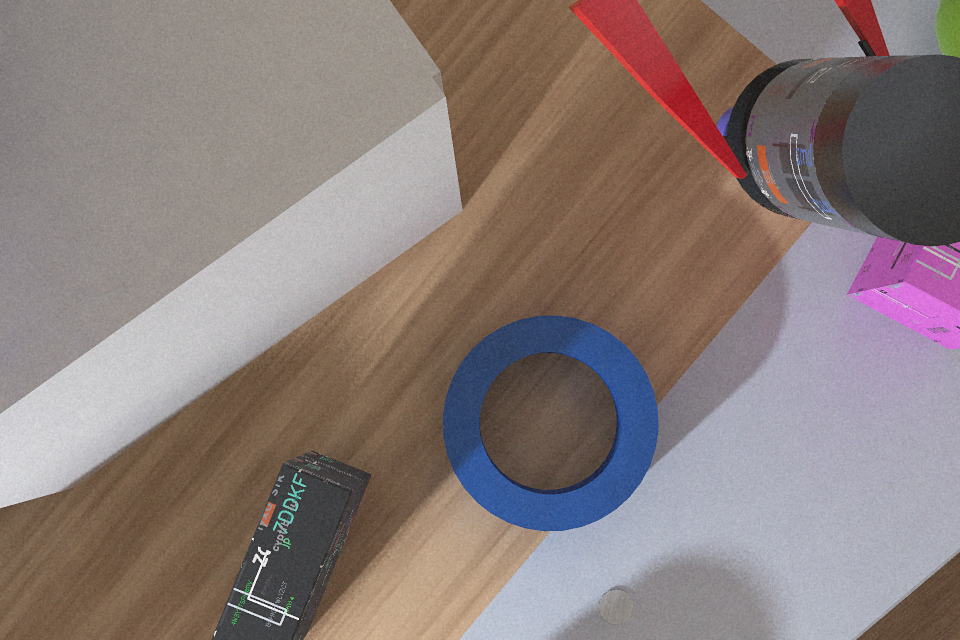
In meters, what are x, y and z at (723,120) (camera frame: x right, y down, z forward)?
(0.127, -0.104, 1.187)

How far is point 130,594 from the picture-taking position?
4.132ft

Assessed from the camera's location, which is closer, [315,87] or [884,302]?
[315,87]

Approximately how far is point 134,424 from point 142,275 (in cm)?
40.4

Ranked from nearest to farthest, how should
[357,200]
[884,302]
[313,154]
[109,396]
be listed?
[313,154]
[357,200]
[109,396]
[884,302]

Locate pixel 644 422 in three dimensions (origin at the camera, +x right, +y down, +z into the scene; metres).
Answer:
(0.088, 0.055, 1.213)

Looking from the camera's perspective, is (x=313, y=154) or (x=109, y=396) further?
(x=109, y=396)

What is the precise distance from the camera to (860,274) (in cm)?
124.9

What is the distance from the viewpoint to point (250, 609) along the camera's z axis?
107.6 centimetres

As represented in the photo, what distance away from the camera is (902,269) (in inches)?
43.80

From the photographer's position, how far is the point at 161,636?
1259mm

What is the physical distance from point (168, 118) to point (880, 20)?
2.046 feet

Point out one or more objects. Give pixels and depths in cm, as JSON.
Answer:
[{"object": "bottle", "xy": [855, 144], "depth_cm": 89.8}]

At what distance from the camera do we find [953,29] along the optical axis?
3.982ft

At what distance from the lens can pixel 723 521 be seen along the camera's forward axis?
4.133ft

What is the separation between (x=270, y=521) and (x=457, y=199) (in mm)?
202

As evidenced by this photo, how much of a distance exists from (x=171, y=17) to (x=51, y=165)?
0.204 feet

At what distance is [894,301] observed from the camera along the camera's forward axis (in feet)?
3.870
